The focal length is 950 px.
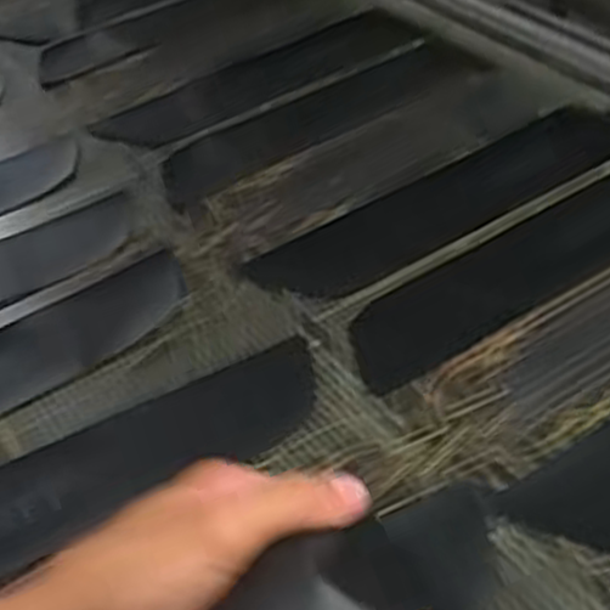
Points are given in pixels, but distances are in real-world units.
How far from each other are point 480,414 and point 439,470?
80 millimetres

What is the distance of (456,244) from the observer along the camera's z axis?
1.119 meters

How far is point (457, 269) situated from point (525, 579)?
39.2 cm

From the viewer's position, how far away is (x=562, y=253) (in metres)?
1.116

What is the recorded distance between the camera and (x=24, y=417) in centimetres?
91.7

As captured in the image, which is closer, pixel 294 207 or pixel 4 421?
pixel 4 421

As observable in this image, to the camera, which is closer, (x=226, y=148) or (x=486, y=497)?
(x=486, y=497)

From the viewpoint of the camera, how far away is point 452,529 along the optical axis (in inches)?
32.34

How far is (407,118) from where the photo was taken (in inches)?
52.47

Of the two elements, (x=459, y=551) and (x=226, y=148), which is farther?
(x=226, y=148)

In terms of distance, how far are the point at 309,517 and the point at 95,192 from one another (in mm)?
932

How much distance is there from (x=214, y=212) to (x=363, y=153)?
228mm

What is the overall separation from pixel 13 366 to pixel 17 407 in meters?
0.052

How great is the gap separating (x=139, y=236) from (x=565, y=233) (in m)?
0.497

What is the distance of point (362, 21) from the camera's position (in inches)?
60.01

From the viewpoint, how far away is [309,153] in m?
1.253

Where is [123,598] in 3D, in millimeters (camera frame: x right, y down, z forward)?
(-57, 92, 297)

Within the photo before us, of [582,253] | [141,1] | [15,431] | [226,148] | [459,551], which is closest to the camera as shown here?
[459,551]

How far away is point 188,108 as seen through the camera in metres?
1.311

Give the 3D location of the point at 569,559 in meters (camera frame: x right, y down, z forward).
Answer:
(0.212, 0.207, 0.817)

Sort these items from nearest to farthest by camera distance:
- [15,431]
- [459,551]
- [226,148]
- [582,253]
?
[459,551] → [15,431] → [582,253] → [226,148]

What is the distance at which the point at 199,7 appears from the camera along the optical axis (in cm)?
152.8

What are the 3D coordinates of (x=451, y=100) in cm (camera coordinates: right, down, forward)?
(20.2, -28.9, 136.5)
